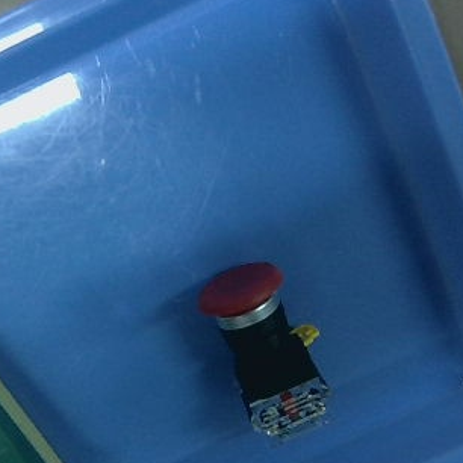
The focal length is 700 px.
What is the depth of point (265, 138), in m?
0.308
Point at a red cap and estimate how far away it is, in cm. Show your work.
Location: (235, 292)
Endpoints: (200, 309), (279, 270)
Apparent span = √((279 − 200)² + (309 − 270)²) = 88 px
Physical span ≈ 3.7 cm
Depth = focal length × physical span ÷ apparent span = 700 × 3.7 ÷ 88 = 29.4 cm
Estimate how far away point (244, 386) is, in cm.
30.5
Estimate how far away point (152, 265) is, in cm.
31.6
